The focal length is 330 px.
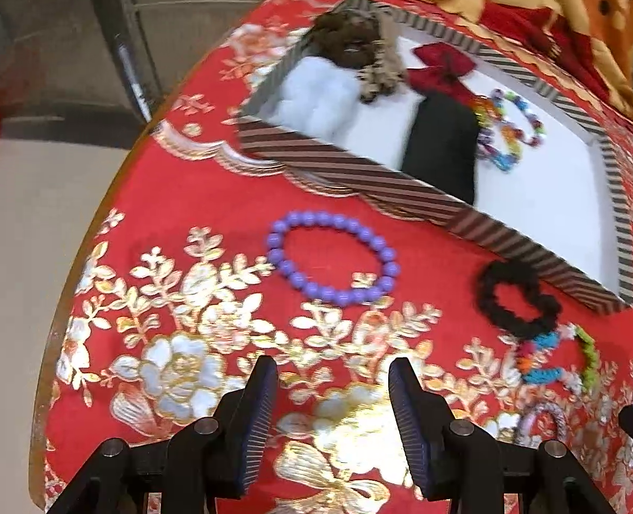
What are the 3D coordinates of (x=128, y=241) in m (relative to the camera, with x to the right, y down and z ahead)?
(-0.116, -0.012, 0.178)

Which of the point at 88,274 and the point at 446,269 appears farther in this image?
the point at 446,269

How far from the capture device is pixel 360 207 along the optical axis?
0.681ft

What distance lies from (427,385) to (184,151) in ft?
0.714

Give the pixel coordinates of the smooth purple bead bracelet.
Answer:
(333, 257)

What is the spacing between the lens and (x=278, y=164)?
8.37 inches

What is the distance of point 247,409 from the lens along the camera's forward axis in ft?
0.280

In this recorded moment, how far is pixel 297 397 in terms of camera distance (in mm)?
164

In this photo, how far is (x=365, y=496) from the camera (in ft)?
0.479

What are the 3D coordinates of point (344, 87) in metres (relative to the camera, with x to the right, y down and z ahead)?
(0.017, -0.116, 0.200)

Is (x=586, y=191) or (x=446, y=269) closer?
(x=446, y=269)

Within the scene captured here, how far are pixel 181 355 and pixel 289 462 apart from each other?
0.084 meters

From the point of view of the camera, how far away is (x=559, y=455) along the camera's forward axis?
5.4cm

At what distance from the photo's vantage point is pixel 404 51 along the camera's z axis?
0.277m

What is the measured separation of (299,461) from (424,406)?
0.339 ft

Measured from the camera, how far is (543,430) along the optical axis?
16.6 cm

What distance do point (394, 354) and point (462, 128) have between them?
162 mm
